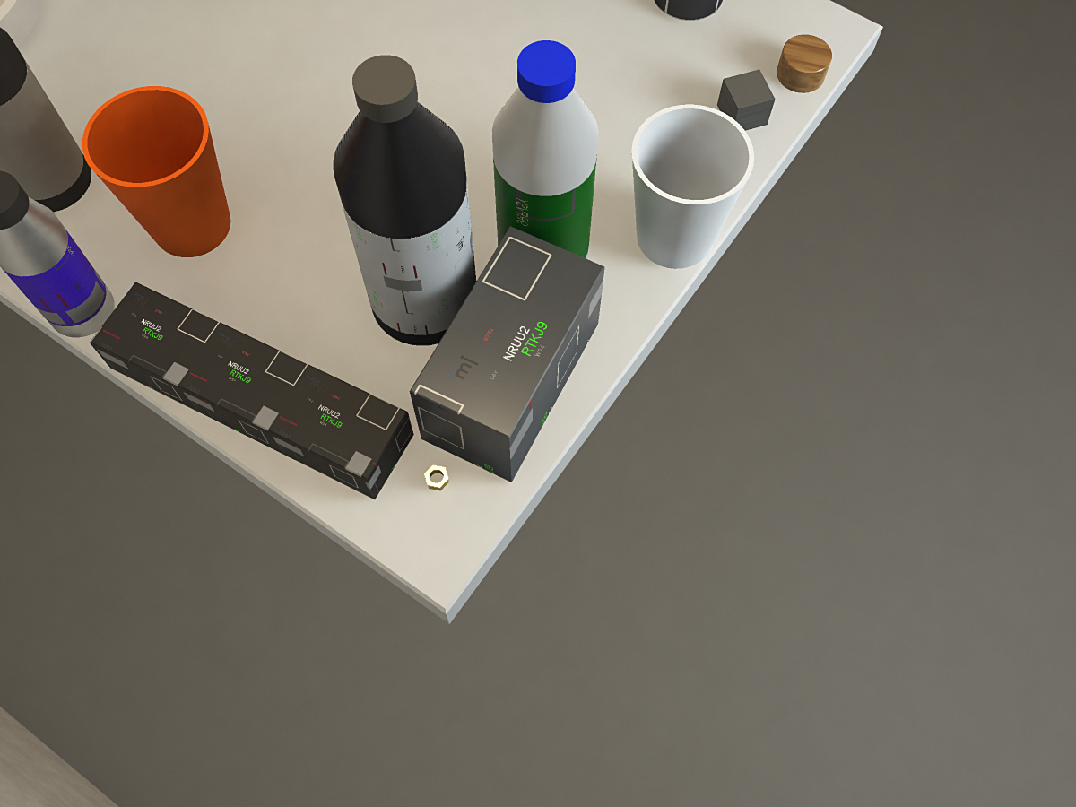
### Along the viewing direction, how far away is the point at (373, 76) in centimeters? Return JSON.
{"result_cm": 50.7}

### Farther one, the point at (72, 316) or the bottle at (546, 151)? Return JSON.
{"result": "point at (72, 316)"}

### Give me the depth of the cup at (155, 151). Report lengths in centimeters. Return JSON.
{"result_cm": 68.7}

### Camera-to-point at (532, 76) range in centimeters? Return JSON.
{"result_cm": 54.1}

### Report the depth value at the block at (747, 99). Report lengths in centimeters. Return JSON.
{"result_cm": 73.0}

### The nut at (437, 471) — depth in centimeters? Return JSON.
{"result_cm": 64.4}

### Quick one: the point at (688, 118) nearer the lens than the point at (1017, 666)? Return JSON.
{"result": true}

